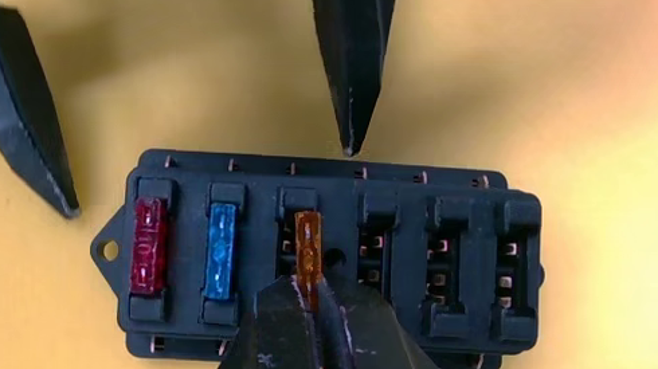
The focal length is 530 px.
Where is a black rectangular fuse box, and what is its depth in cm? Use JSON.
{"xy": [439, 238], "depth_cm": 12.3}
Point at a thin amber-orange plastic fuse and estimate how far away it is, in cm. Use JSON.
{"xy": [308, 222], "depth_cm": 10.9}
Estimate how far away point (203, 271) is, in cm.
12.0
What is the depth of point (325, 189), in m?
0.12
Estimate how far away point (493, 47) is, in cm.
14.8
